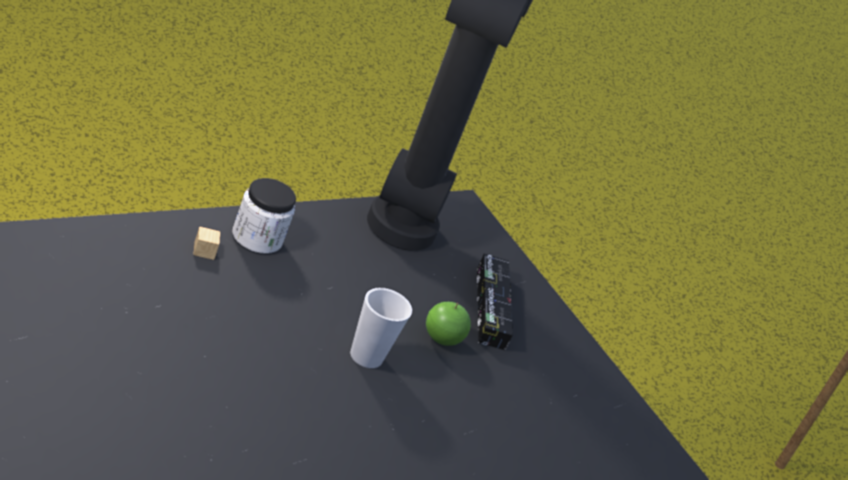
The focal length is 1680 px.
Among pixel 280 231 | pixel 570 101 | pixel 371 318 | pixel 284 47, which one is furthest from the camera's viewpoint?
pixel 570 101

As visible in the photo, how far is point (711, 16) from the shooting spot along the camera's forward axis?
6.487 metres

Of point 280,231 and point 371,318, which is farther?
point 280,231

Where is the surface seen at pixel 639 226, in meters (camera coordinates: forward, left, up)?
(5.059, -0.651, 0.041)

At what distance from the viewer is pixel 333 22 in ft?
17.772

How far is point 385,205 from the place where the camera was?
9.431 ft

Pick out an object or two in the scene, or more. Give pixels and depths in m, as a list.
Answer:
- box (494, 302): 2.758 m
- jar (264, 215): 2.656 m

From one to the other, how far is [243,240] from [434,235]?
353 millimetres

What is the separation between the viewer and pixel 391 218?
2.849 m

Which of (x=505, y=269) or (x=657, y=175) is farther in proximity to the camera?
(x=657, y=175)

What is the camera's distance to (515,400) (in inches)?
103.54

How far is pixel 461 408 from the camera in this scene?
2.569 meters

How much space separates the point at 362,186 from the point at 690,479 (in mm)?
2239

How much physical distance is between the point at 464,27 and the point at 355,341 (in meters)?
0.506

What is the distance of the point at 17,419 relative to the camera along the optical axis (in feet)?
7.334

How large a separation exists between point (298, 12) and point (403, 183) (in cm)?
269.3

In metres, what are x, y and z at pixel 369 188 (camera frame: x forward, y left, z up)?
(4.722, 0.154, 0.145)

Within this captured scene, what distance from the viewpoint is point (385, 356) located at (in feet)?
8.444
